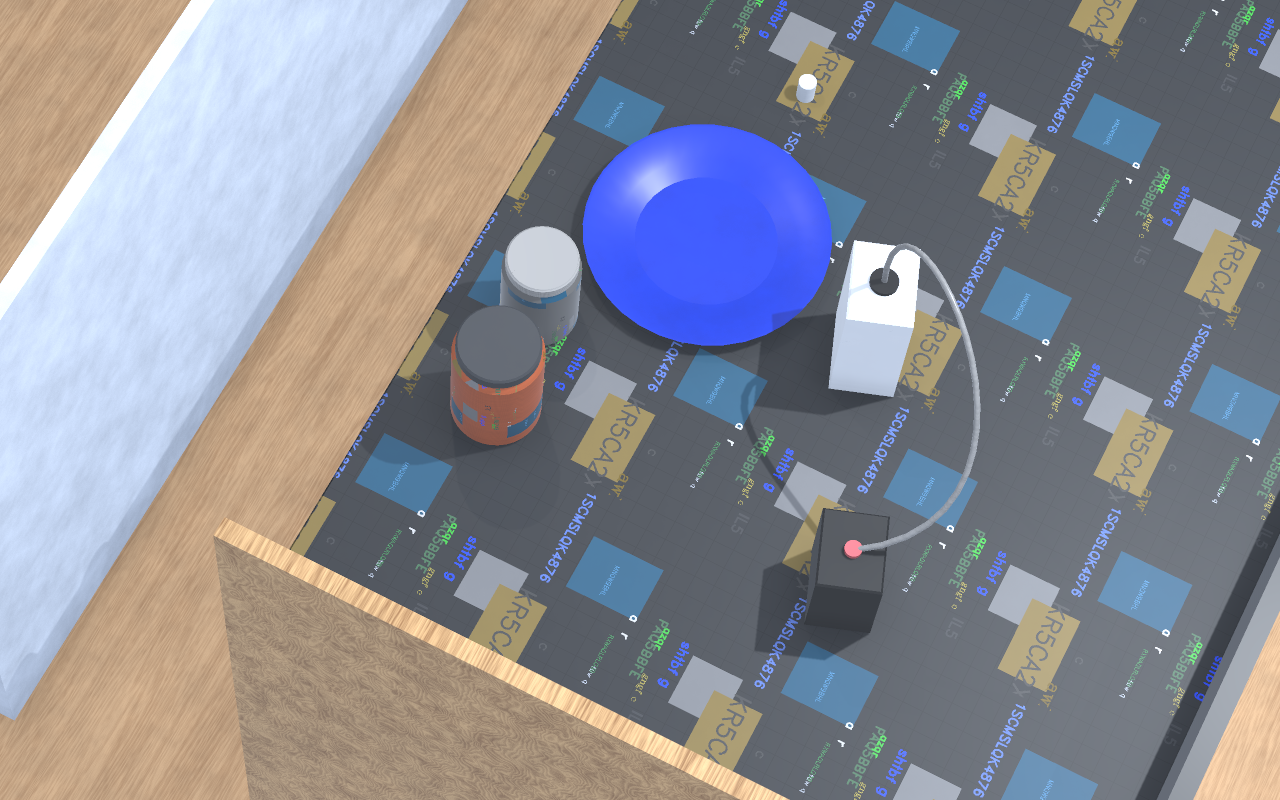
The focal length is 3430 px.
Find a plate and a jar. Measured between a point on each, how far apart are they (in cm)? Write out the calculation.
Plate: at (707, 234), depth ≈ 345.8 cm
Jar: at (543, 280), depth ≈ 329.7 cm
Gap in the image plane ≈ 16.9 cm
Depth gap = 345.8 - 329.7 = 16.1 cm
Distance = √(gap in the image plane² + depth gap²) = √(16.9² + 16.1²) = 23.3 cm
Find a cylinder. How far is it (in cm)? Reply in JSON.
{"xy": [806, 88], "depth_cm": 351.1}
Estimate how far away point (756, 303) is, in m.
3.423
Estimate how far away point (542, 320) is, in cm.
334.1
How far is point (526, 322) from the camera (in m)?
3.251
